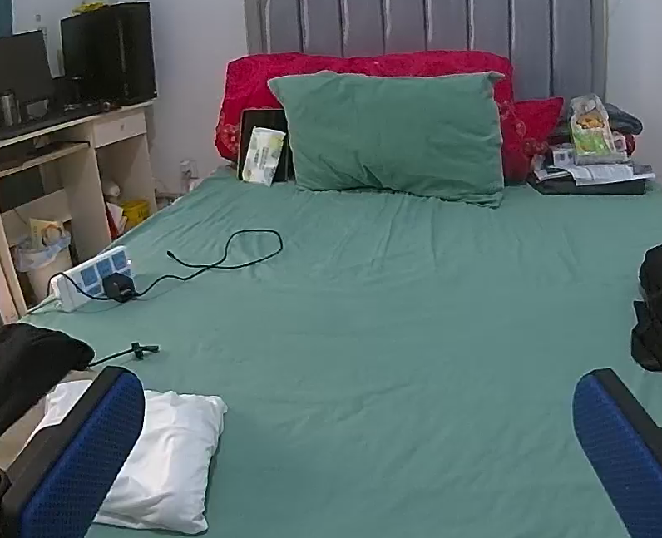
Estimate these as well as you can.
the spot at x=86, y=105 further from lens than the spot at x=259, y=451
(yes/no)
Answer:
Yes.
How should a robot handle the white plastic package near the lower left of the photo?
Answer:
It should grip the package gently and lift it slowly, as the wrapping may tear and the contents are unknown.
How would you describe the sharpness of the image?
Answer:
The image is somewhat soft, with fine details and printed text appearing smeared.
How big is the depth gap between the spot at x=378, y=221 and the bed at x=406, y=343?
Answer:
45.6 centimeters.
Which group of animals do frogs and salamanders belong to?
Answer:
Frogs and salamanders are amphibians.
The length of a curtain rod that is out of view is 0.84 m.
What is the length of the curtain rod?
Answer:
0.84 m
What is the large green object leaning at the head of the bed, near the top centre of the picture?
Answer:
A pillow
